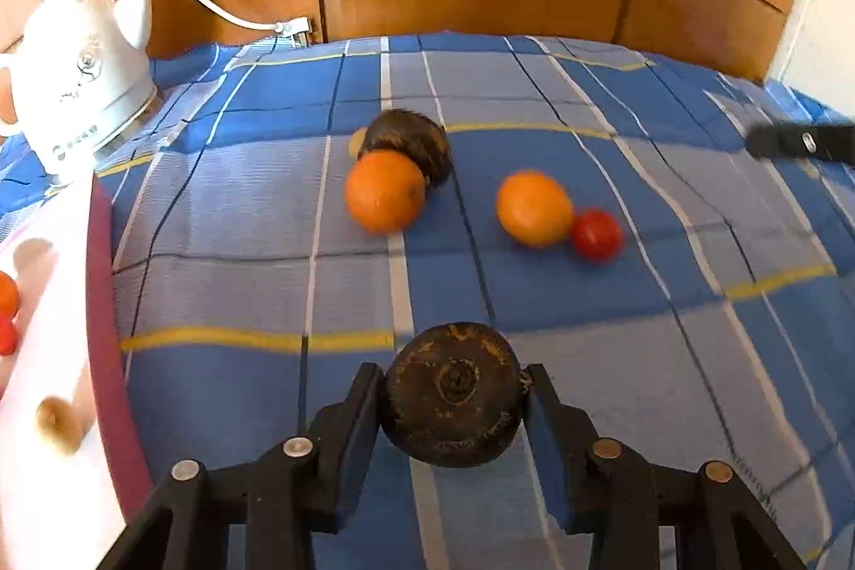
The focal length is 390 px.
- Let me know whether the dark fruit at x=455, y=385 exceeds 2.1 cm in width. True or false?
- True
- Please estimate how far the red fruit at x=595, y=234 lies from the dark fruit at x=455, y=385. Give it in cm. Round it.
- 11 cm
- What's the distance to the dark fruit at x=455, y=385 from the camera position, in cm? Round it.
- 10 cm
